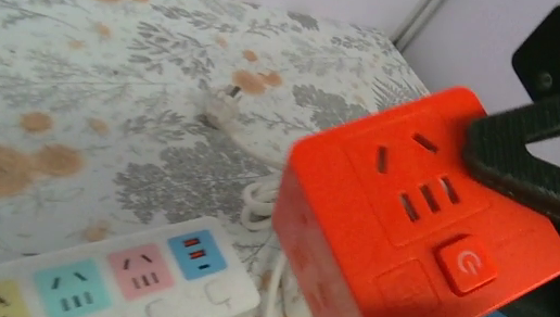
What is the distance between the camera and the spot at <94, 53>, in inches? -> 18.2 in.
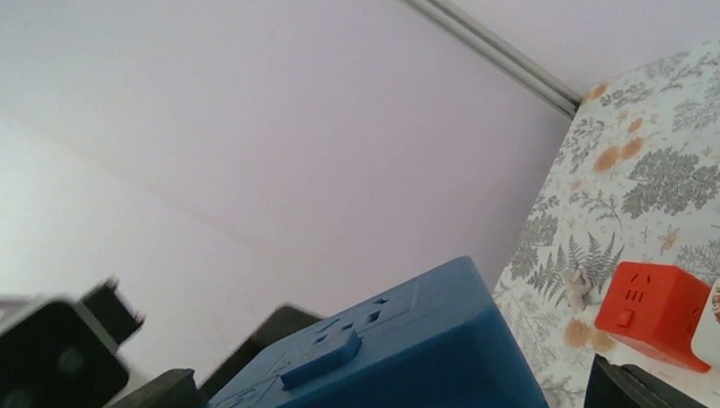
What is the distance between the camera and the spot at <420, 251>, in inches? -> 29.2 in.
